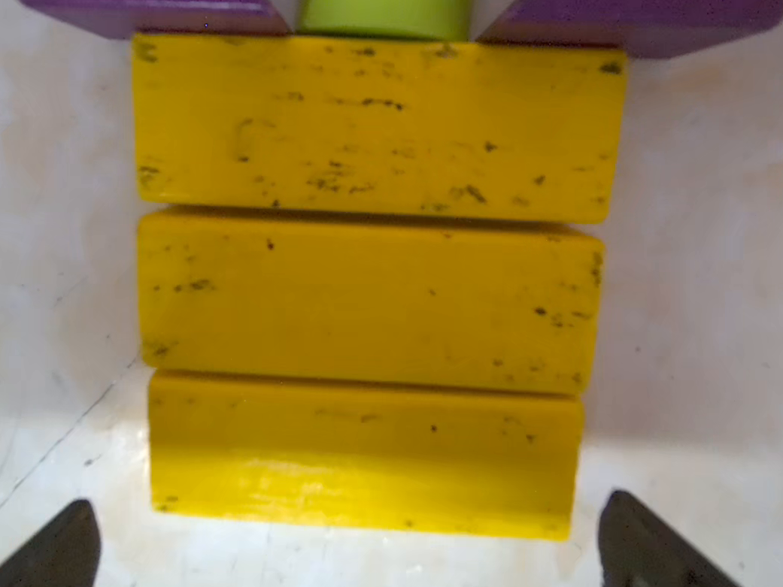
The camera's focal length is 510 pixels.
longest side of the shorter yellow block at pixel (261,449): 3 in
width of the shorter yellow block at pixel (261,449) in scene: 1 in
